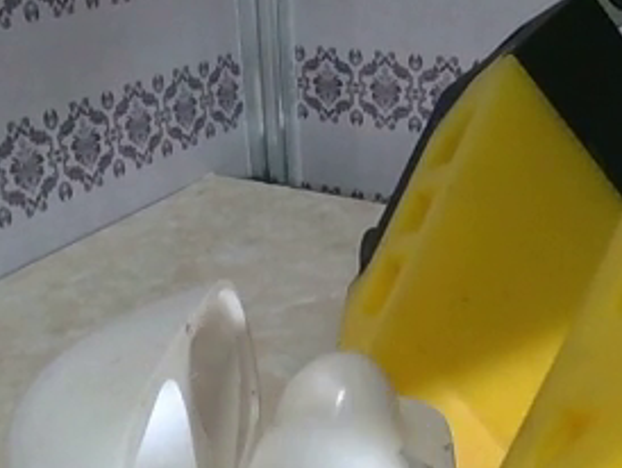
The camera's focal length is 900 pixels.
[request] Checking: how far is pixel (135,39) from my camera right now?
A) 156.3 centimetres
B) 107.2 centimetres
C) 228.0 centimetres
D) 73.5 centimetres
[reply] D) 73.5 centimetres
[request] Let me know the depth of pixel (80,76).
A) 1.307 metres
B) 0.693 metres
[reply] B) 0.693 metres
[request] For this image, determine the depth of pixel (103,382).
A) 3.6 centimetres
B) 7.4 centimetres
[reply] B) 7.4 centimetres
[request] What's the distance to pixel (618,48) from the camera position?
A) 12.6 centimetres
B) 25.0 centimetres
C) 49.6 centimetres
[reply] A) 12.6 centimetres
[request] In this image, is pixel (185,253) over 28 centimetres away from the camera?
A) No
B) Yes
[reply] B) Yes
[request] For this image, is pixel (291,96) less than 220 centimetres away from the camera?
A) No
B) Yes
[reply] B) Yes
